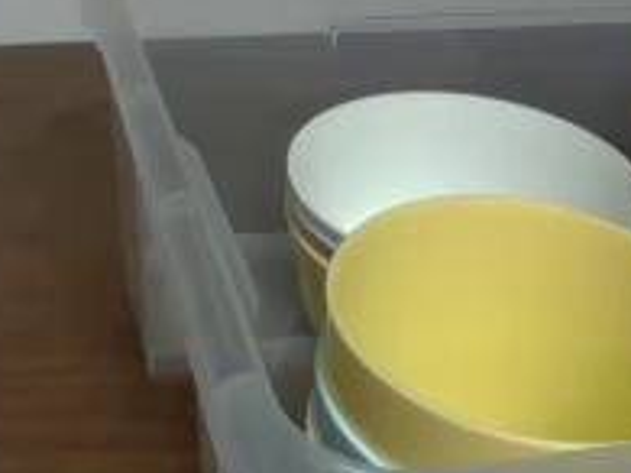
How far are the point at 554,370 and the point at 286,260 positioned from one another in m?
0.204

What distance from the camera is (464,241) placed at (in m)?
0.229

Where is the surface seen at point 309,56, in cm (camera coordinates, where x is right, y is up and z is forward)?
(-0.4, 6.9, 40.3)

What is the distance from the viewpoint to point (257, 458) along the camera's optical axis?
159 mm

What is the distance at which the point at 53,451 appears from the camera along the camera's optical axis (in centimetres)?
33.3

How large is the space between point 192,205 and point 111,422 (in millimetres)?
157

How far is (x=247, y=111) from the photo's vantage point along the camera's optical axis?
1.339 ft

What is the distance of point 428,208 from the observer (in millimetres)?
225

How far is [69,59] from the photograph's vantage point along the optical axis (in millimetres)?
582

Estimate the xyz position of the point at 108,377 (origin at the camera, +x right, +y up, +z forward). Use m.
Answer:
(-0.073, -0.049, 0.364)

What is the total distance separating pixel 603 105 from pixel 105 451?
0.251 meters

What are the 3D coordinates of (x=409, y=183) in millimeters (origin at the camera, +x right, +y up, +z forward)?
(33, 20, 394)

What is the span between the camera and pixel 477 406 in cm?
23.8

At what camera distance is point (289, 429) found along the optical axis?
0.535 feet

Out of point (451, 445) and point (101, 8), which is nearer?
point (451, 445)

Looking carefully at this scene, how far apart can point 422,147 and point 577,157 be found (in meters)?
0.054

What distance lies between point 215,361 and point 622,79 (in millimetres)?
320

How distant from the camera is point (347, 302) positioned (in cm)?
20.8

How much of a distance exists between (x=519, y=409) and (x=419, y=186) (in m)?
0.167
